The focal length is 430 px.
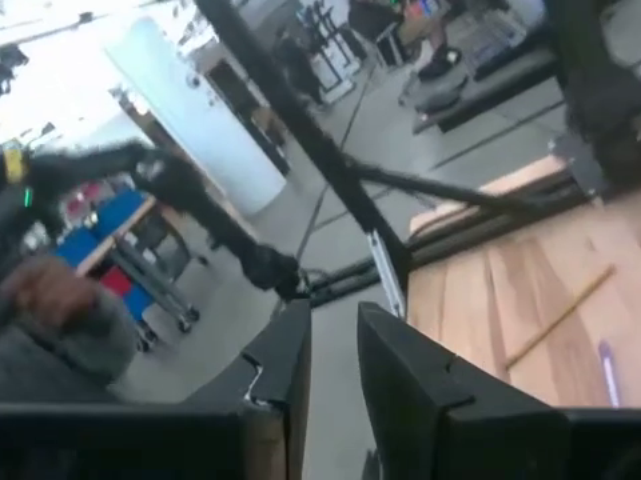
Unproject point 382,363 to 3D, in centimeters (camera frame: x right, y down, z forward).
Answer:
(1.2, 2.4, 8.5)

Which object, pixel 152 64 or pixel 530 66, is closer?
pixel 530 66

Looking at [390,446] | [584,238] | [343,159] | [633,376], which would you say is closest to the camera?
[390,446]

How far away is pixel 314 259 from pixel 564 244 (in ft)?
8.357

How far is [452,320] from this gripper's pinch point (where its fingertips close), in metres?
0.576

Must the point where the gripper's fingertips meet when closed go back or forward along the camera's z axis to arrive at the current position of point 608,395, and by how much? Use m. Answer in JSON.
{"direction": "forward", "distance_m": 0.331}

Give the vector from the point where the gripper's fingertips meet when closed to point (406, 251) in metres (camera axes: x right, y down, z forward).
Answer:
(0.151, 0.002, 0.688)

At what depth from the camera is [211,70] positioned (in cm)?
457.4

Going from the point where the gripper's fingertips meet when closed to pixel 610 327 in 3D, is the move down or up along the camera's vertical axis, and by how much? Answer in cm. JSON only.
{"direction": "down", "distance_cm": 7.7}

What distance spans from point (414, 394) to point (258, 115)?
16.871 feet

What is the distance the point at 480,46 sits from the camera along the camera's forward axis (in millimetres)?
1276

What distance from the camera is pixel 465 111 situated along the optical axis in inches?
43.68

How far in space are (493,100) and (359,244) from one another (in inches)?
73.81

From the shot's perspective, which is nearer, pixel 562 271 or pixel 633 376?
pixel 633 376

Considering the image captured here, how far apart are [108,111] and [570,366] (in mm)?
4466

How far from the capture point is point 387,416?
84 mm

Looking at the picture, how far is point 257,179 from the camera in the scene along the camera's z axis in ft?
15.588

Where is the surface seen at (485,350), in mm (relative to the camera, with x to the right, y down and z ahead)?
(211, 142, 570)

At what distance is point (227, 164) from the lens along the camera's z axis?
457.4cm

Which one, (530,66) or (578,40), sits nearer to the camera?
(578,40)

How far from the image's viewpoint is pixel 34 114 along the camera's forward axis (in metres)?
3.754

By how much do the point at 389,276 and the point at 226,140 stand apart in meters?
4.121

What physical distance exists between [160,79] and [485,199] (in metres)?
4.219

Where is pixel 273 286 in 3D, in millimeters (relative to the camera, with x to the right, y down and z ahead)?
(-97, 93, 877)

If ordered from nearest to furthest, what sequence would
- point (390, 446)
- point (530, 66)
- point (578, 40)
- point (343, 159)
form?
point (390, 446), point (578, 40), point (343, 159), point (530, 66)

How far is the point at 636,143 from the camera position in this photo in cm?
61.8

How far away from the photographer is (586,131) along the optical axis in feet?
2.017
